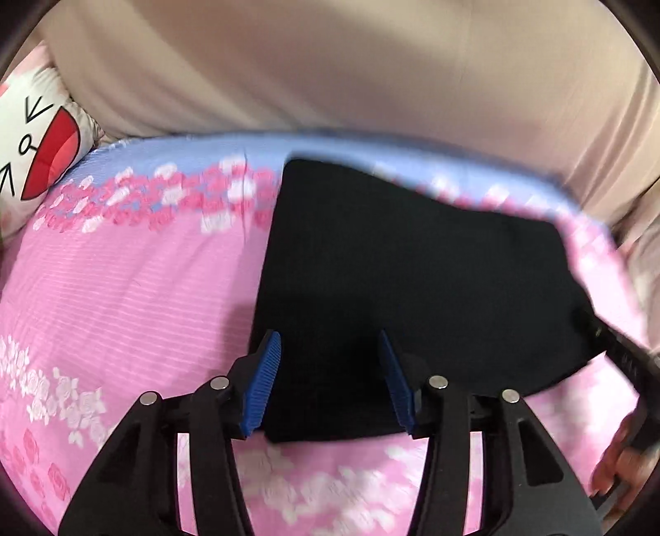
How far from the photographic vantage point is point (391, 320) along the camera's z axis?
15.6cm

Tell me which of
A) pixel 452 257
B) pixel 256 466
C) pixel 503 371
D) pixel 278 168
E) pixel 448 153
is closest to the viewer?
pixel 256 466

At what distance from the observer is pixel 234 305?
0.18 m

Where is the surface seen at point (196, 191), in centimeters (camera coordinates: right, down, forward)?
(-15.4, -8.8, 25.5)

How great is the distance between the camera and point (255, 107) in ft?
0.93

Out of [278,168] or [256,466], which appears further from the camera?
[278,168]

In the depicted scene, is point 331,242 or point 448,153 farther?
point 448,153

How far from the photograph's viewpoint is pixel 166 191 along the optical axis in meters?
0.25

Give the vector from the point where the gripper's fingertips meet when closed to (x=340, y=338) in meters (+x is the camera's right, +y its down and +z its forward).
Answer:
(0.006, 0.007, 0.017)

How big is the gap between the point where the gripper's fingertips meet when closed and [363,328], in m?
0.03

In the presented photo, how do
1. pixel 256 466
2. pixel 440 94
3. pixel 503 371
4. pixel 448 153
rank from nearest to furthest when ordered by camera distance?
pixel 256 466, pixel 503 371, pixel 440 94, pixel 448 153

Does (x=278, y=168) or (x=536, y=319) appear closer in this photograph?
(x=536, y=319)

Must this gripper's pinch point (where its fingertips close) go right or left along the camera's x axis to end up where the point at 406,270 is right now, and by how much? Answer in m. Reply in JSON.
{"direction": "right", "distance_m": 0.054}

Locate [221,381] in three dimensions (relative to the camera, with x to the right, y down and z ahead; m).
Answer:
(-0.036, 0.038, 0.074)

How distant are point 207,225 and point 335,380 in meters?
0.18

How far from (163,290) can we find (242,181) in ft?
0.51

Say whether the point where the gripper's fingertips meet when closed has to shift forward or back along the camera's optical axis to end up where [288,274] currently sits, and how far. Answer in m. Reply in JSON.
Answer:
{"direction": "forward", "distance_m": 0.036}

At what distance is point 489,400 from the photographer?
2.67 inches

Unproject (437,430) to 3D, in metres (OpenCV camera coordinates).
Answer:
(0.030, 0.045, 0.054)

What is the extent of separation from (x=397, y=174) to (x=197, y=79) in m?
0.30

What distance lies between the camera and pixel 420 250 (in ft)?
0.60

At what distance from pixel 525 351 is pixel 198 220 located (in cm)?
31.6

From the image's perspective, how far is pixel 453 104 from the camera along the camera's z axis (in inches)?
8.75

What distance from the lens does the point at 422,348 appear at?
5.79 inches

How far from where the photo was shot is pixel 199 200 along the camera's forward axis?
0.809 ft

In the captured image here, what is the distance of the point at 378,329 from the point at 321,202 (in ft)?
0.35
